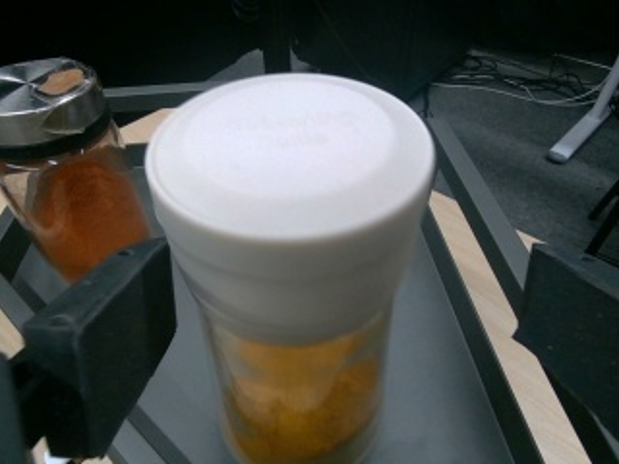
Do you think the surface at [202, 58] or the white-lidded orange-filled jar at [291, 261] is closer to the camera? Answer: The white-lidded orange-filled jar at [291, 261] is closer to the camera.
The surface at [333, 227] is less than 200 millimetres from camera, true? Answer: Yes.
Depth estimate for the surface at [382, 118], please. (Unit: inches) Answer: Maybe 3.4 inches.
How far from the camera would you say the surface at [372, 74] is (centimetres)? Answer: Its depth is about 207.4 centimetres.
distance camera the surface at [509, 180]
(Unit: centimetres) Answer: It's 175.1 centimetres away.
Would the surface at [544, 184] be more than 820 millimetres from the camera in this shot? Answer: Yes.
